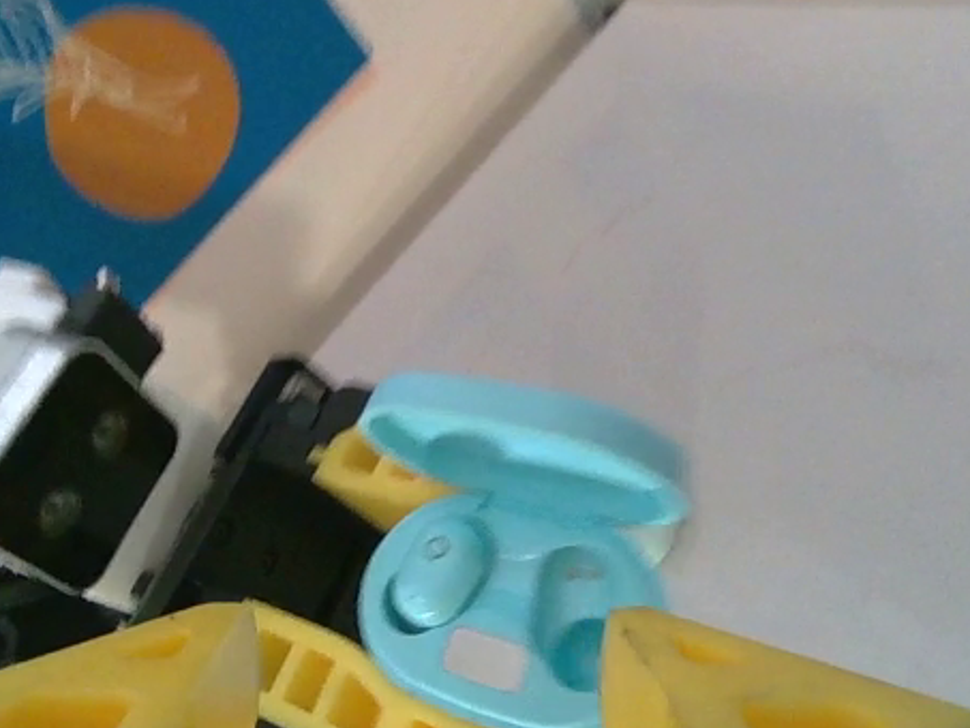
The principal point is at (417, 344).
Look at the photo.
Relative to the camera, where is the earbud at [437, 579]? Axes are x right, y down, z forward; units are centimeters.
Answer: (0.4, 4.3, 15.6)
What is the position of the case lid expressed in the camera frame? Axes: x right, y down, z forward. Answer in centimeters.
Answer: (2.2, 2.3, 16.3)
